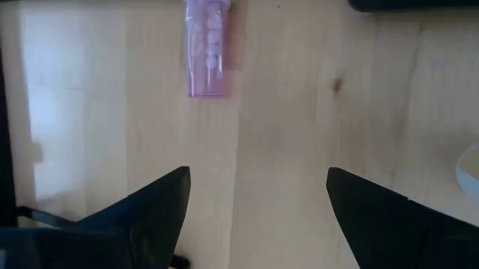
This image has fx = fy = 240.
### Where does the pink bottle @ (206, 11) sit relative to the end effector, in its frame, along all three axes?
Left 0.030 m, up 0.073 m, forward 0.064 m

